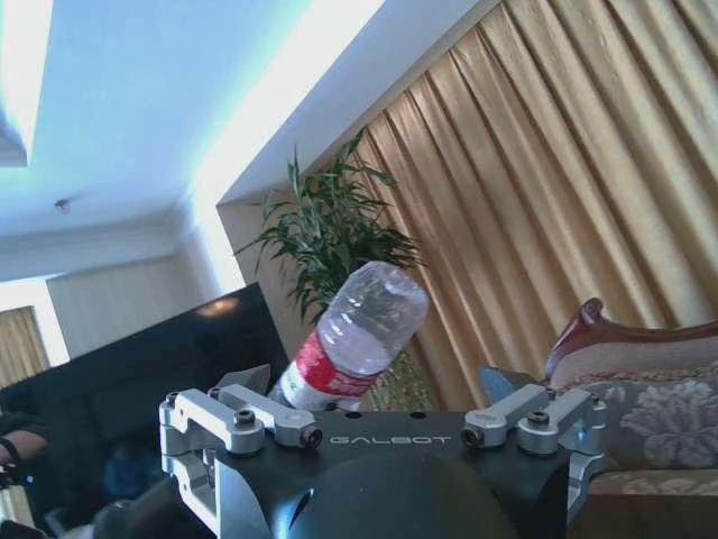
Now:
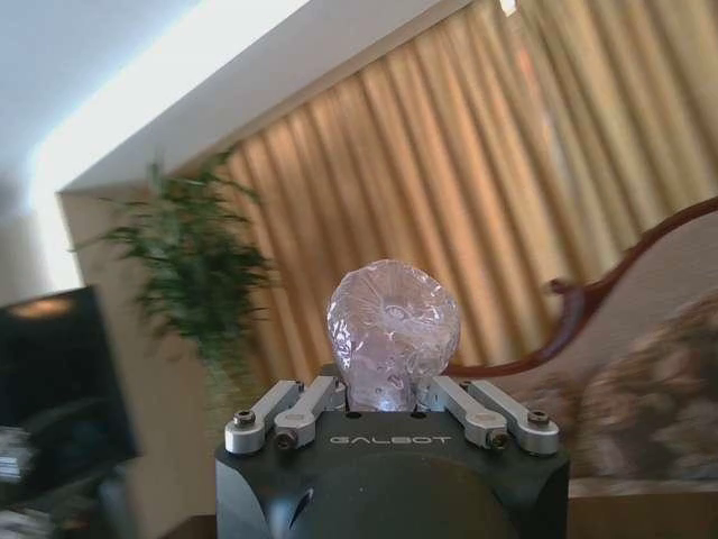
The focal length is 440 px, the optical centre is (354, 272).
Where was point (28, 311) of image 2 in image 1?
[209, 311]
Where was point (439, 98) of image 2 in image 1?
[576, 28]
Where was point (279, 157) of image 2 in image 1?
[405, 134]
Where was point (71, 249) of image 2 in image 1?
[233, 254]
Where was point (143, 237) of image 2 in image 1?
[290, 234]
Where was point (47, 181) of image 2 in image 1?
[207, 198]
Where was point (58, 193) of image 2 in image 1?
[218, 206]
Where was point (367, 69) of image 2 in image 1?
[486, 18]
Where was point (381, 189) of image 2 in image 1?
[519, 146]
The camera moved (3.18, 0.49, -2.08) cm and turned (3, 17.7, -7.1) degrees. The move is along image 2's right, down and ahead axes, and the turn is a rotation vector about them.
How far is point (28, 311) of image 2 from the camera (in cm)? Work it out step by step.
Same point in image 1: (209, 311)
Lens distortion: small
Corrected for the turn = (209, 311) rotated by (-3, -17.7, 7.1) degrees = (28, 312)
Disparity in y = 312 − 311 = 1 px, too small to triangulate
Estimated depth ≈ 211.6 cm
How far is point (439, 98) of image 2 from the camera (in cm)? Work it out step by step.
Same point in image 1: (576, 28)
Lens distortion: small
Corrected for the turn = (576, 28) rotated by (-3, -17.7, 7.1) degrees = (444, 98)
Disparity in x = 444 − 439 = 5 px, too small to triangulate
Estimated depth ≈ 225.8 cm
